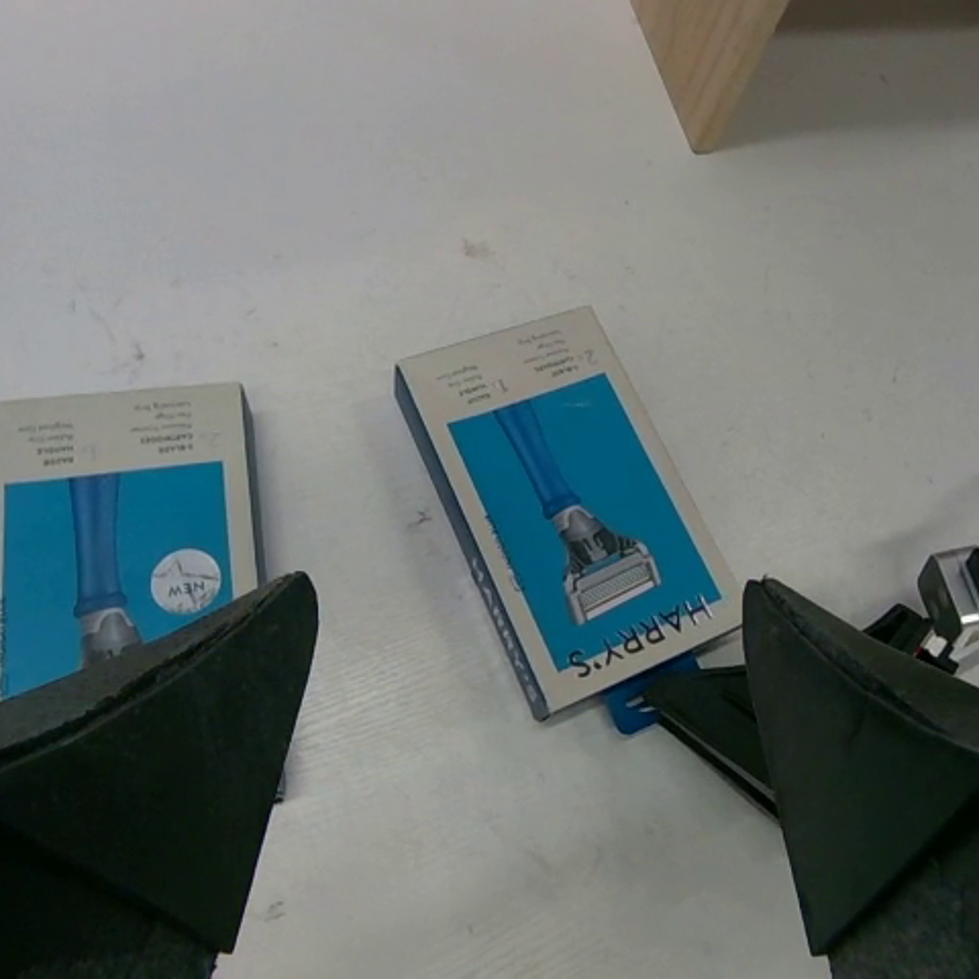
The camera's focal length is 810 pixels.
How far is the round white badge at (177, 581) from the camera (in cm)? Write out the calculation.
True size: about 2.8 cm
Edge pixels: (151, 581), (221, 581)
Apparent size = 221 - 151 = 70 px
Distance = focal length * true size / apparent size = 810 * 2.8 / 70 = 32.4 cm
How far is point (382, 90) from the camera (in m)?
0.502
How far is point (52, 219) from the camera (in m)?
0.425
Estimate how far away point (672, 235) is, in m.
0.508
